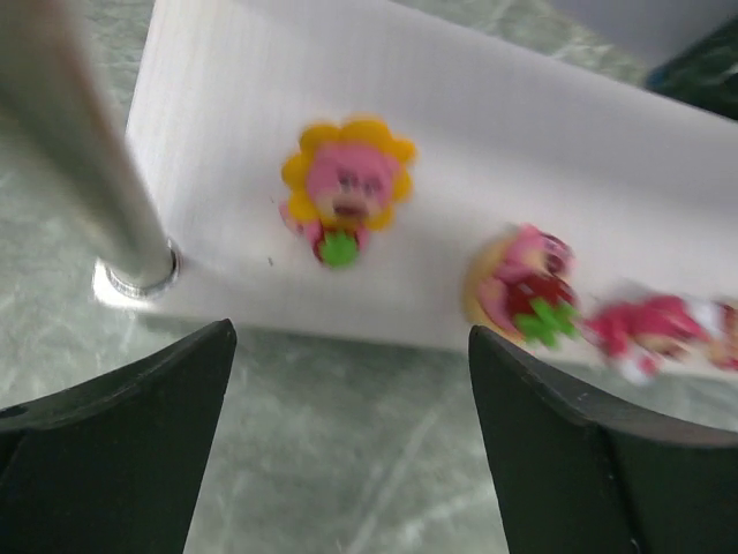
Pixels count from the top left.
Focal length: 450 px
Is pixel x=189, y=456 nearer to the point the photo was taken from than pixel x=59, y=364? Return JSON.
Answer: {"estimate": true}
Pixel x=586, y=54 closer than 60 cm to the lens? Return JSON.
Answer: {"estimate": true}
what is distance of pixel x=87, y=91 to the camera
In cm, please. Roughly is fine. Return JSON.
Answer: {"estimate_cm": 8}
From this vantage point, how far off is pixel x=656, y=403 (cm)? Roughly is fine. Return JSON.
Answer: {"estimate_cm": 36}
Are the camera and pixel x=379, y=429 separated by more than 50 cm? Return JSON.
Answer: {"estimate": false}
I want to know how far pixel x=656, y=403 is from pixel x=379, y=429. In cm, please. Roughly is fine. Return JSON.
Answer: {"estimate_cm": 24}
